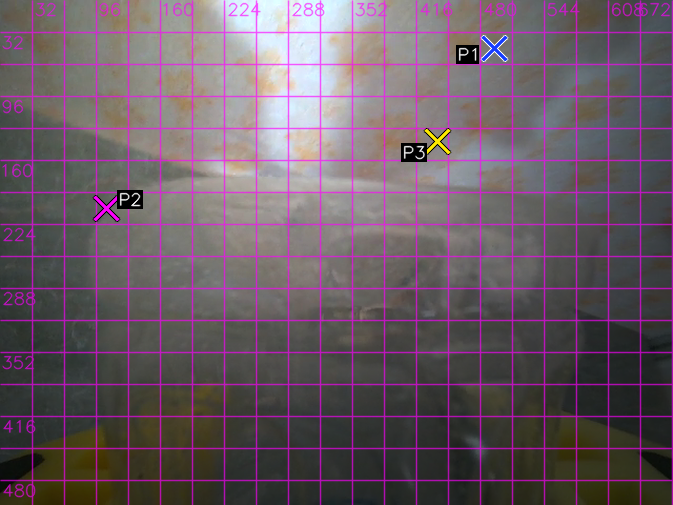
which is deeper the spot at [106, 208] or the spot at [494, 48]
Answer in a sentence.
Looking at the spot at [106, 208] and the spot at [494, 48], the one further back is the spot at [106, 208].
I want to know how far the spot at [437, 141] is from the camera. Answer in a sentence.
The scene depth at the spot at [437, 141] is 44.0 cm.
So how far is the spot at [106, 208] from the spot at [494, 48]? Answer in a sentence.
distance from the spot at [106, 208] to the spot at [494, 48] is roughly 41.1 cm
